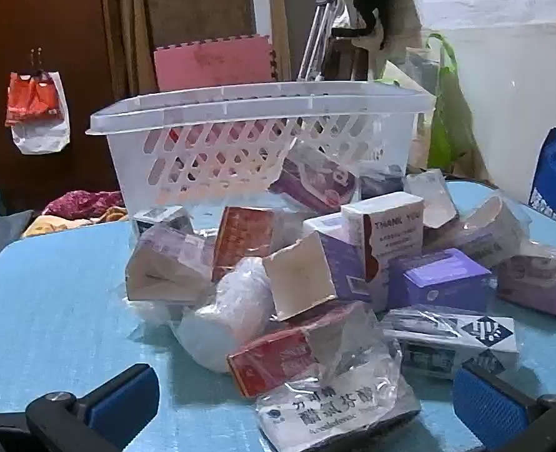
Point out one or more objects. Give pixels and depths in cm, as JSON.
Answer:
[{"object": "blue table", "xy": [43, 313], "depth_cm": 32.4}, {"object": "white plastic basket", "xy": [262, 132], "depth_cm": 35.9}]

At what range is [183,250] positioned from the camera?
0.263 m

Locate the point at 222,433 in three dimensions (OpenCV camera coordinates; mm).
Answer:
(-28, 100, 211)

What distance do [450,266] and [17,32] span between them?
2608 mm

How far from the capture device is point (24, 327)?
0.306m

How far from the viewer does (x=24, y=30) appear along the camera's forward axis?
6.880 feet

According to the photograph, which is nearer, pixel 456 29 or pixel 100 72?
pixel 456 29

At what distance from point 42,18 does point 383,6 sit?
1782 millimetres

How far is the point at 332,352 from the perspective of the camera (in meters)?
0.195

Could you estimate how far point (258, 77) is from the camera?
2.898 m

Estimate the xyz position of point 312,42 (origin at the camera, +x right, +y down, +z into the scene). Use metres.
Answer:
(0.147, -0.848, 2.032)

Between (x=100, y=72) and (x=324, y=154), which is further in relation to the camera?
(x=100, y=72)

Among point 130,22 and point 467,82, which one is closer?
point 467,82

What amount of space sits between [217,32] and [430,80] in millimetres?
2045

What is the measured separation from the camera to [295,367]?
198 millimetres

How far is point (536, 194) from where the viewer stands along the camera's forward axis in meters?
0.787

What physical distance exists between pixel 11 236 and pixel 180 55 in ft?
5.899

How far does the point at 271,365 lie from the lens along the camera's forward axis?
200 millimetres
